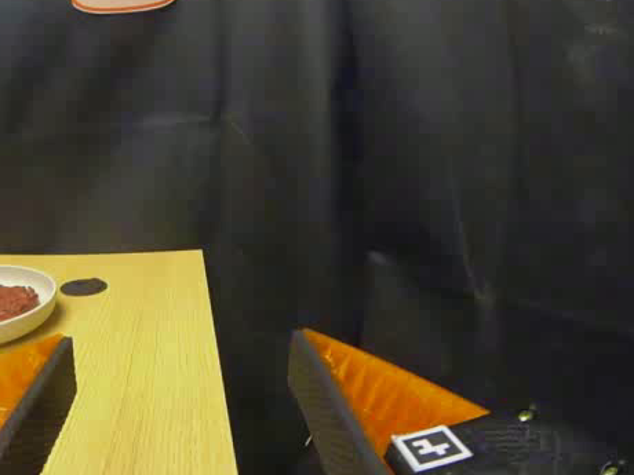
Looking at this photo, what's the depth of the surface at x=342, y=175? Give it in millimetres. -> Approx. 663 mm.
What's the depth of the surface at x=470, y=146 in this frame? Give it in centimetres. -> Approx. 59.8 cm.
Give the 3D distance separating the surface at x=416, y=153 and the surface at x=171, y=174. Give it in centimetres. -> Approx. 35.6 cm.
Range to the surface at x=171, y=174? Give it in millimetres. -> Approx. 624 mm.
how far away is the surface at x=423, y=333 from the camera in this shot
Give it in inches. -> Approx. 27.7 in.
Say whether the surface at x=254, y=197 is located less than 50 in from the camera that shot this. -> Yes.
